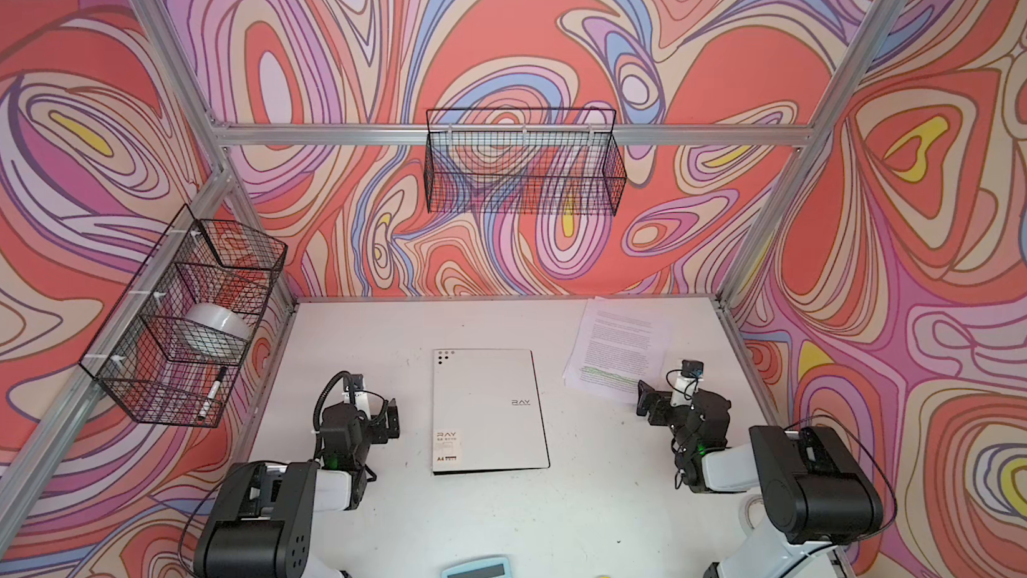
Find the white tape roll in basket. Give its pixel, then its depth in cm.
(212, 319), 74.7 cm
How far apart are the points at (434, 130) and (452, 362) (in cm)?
50.1
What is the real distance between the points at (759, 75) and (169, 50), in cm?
106.5
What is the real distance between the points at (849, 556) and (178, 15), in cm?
154.0
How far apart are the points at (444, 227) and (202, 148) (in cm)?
51.7
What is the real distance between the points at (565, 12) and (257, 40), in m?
0.545
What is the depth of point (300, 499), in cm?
48.0
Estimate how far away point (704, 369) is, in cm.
84.4
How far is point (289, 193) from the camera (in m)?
1.029
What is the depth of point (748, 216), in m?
1.103
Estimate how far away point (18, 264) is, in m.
0.542
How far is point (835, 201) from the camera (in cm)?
86.7
